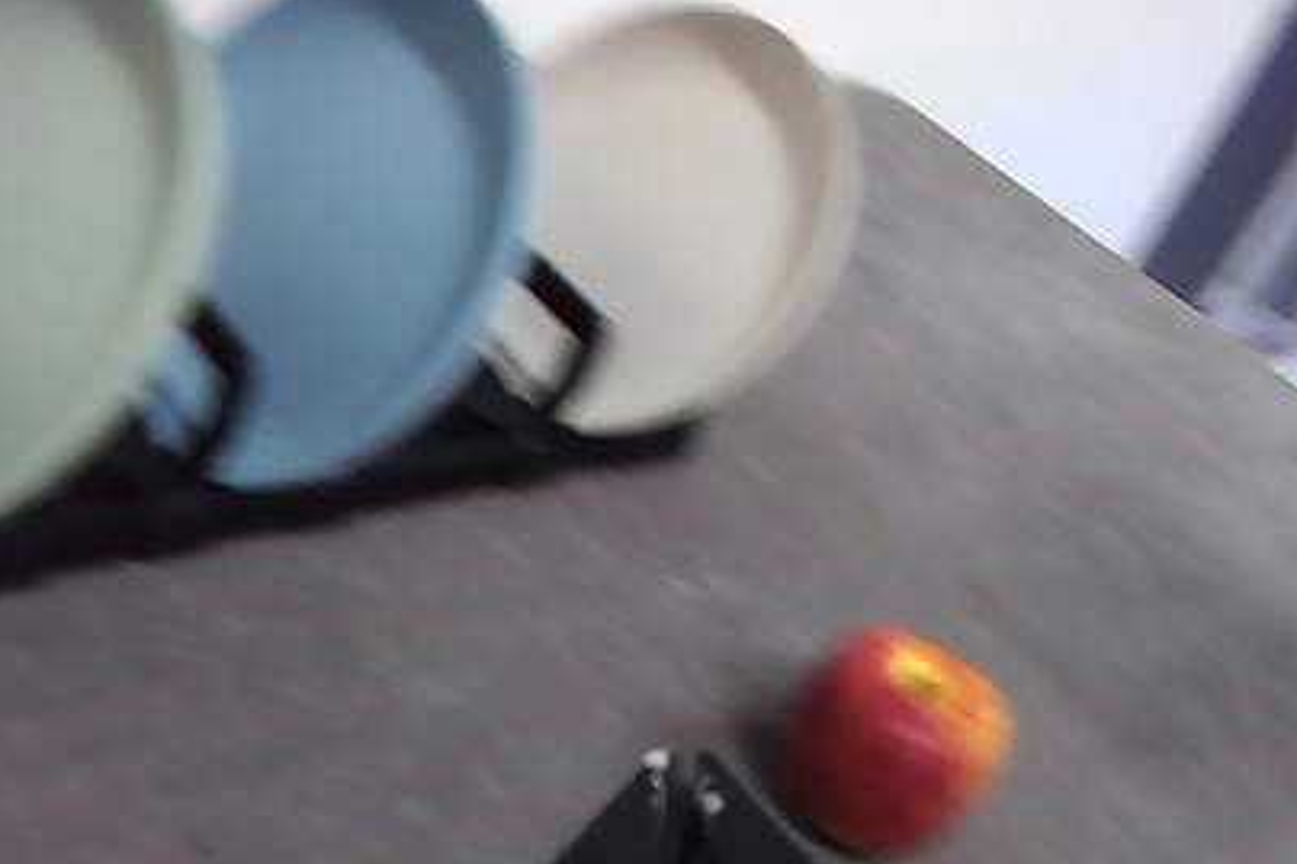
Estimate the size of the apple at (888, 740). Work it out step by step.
Actual size ≈ 7.8 cm
Endpoints: (808, 821), (967, 662)
Size in the image = √((967 − 808)² + (821 − 662)²) = 225 px
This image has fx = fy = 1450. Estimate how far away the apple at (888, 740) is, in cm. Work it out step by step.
Distance from the camera = focal length × actual size ÷ size in the image = 1450 × 7.8 ÷ 225 = 50.3 cm
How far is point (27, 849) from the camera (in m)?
0.399
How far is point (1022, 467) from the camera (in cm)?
78.1
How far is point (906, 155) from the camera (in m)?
1.114
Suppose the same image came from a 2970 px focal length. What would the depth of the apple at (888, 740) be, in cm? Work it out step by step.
Distance from the camera = focal length × actual size ÷ size in the image = 2970 × 7.8 ÷ 225 = 103.0 cm
